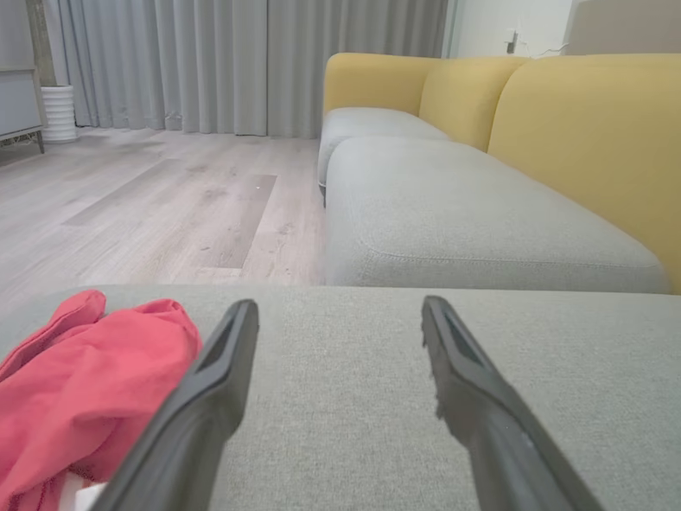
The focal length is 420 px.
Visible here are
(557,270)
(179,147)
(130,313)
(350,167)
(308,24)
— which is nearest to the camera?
(130,313)

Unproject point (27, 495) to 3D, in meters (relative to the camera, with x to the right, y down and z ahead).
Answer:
(-0.137, 0.105, 0.173)

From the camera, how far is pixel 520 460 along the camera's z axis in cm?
6.2

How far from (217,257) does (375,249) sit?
83.8 cm

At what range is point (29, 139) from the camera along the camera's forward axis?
2.831 metres

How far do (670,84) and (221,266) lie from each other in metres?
1.202

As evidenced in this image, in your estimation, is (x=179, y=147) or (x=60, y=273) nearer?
(x=60, y=273)

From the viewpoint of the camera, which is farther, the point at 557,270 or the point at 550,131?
the point at 550,131

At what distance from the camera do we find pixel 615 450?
0.866 ft

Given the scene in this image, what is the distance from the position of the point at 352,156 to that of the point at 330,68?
1.782m

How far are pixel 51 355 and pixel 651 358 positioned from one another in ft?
1.562

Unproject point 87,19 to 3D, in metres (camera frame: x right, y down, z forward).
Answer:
(-1.980, -1.852, 3.290)

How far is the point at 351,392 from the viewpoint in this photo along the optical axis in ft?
0.993

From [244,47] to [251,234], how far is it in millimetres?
2494

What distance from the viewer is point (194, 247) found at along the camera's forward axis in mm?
1456

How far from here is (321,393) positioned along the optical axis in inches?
11.81

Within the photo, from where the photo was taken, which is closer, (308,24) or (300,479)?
(300,479)

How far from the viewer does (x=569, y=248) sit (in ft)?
2.307

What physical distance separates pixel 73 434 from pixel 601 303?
504 millimetres

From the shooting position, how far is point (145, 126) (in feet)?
12.003

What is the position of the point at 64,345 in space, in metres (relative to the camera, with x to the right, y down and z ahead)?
(-0.195, 0.064, 0.290)

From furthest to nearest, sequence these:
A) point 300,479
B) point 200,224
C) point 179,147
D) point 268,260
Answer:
point 179,147 > point 200,224 > point 268,260 > point 300,479

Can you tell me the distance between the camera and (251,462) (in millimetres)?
245
